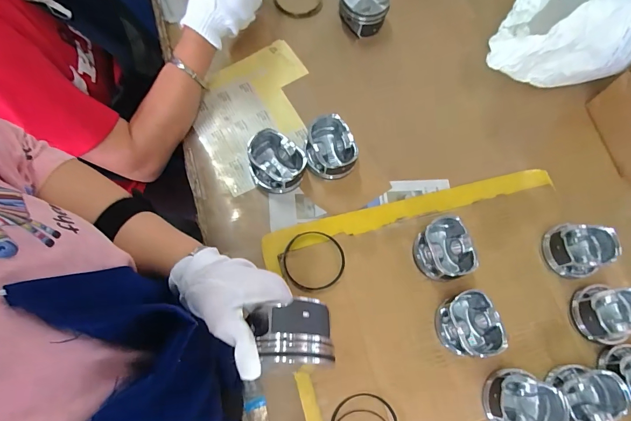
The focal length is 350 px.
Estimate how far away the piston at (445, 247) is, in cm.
50.4
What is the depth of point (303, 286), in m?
0.504
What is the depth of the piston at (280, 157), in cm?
52.4
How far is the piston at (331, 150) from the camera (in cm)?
54.1
